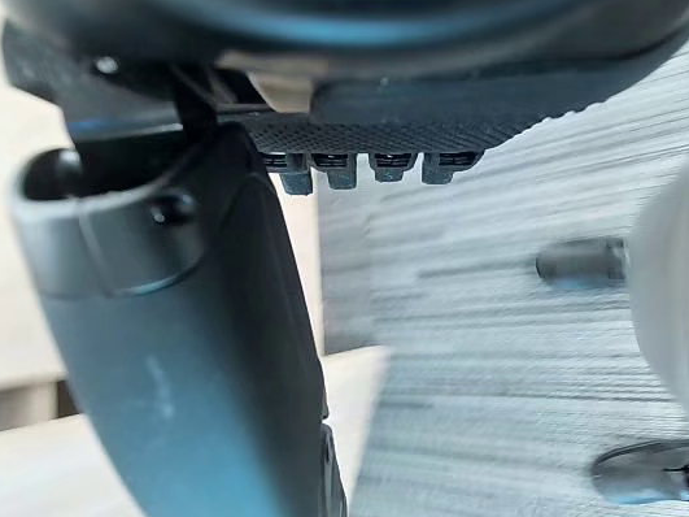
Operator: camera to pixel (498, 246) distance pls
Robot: ~58.4 cm
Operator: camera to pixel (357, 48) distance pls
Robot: ~4.7 cm
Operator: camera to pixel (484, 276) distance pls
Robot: ~59.2 cm
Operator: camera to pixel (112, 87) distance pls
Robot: ~5.2 cm
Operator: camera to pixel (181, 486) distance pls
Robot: ~7.0 cm
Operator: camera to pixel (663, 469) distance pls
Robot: ~42.8 cm
